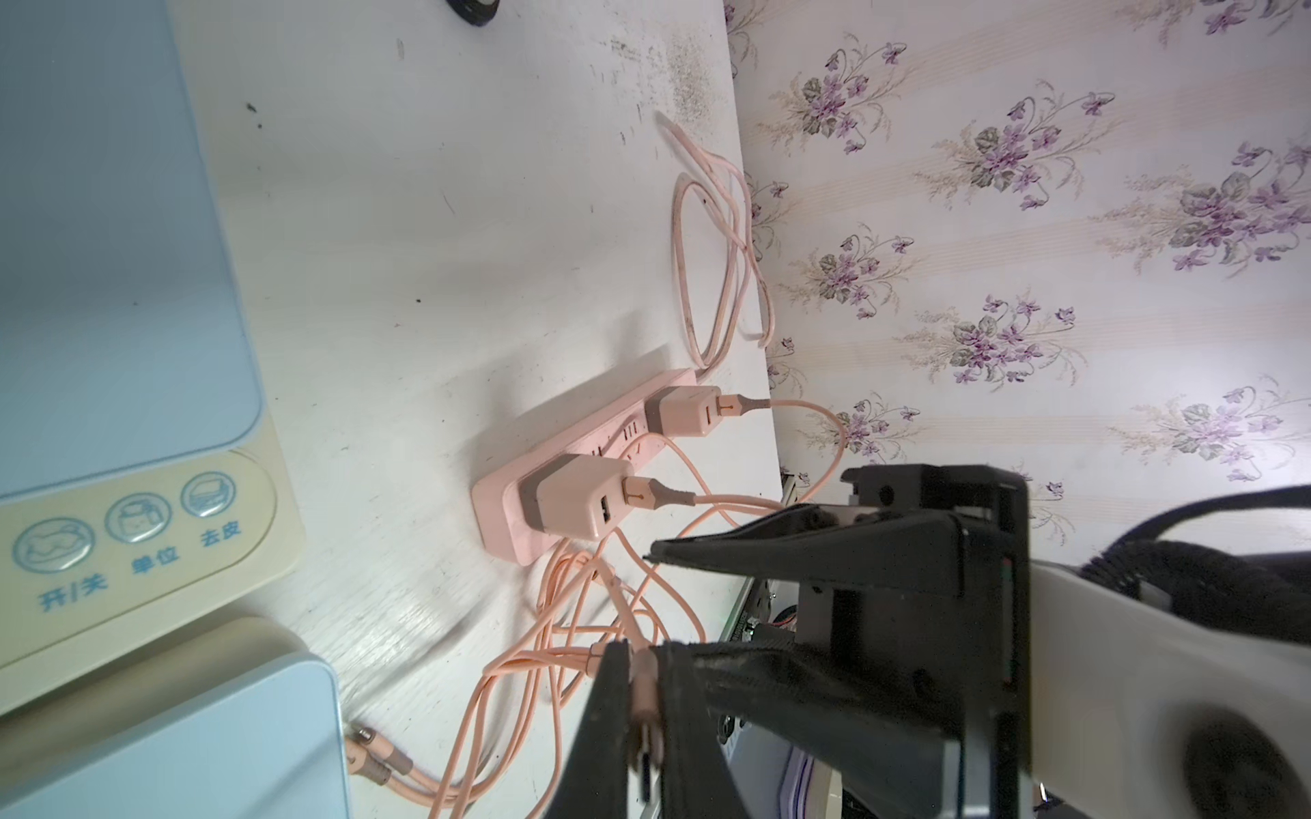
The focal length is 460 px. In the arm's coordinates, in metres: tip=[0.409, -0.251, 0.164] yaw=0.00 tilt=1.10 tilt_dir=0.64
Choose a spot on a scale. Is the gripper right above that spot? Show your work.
Scale: pixel (147, 504)
Where the gripper would land: (312, 565)
Offset right in the picture ≈ -0.050 m
Offset up in the picture ≈ 0.027 m
Picture right, in the arm's axes = (cos(yaw), sin(yaw)) = (cos(0.00), sin(0.00)) = (1.000, 0.000)
Picture up, in the arm's axes = (-sin(yaw), cos(yaw)) = (0.000, 1.000)
Move = offset right × picture right + offset up × picture up = -0.050 × (1.000, 0.000) + 0.027 × (0.000, 1.000) = (-0.050, 0.027) m
New position = tip + move = (0.409, -0.251) + (-0.050, 0.027) = (0.359, -0.224) m
Length of the move = √((-0.050)² + 0.027²) = 0.057 m
Lined up (within 0.02 m)? 0.057 ≥ 0.02, so no
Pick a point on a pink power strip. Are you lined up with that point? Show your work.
Pink power strip: pixel (603, 433)
Where the gripper would land: (312, 565)
Offset right in the picture ≈ 0.147 m
Offset up in the picture ≈ 0.050 m
Picture right, in the arm's axes = (cos(yaw), sin(yaw)) = (cos(0.00), sin(0.00)) = (1.000, 0.000)
Picture up, in the arm's axes = (-sin(yaw), cos(yaw)) = (0.000, 1.000)
Move = offset right × picture right + offset up × picture up = 0.147 × (1.000, 0.000) + 0.050 × (0.000, 1.000) = (0.147, 0.050) m
New position = tip + move = (0.409, -0.251) + (0.147, 0.050) = (0.556, -0.201) m
Length of the move = √(0.147² + 0.050²) = 0.155 m
Lined up (within 0.02 m)? 0.155 ≥ 0.02, so no
